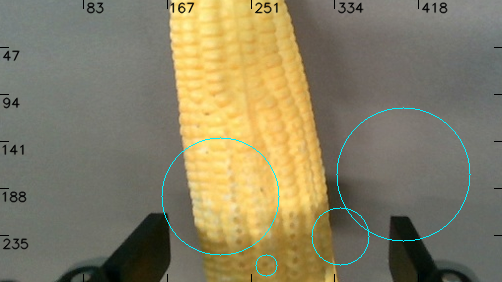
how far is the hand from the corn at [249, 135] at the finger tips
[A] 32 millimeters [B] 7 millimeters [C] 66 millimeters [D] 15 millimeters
[C]
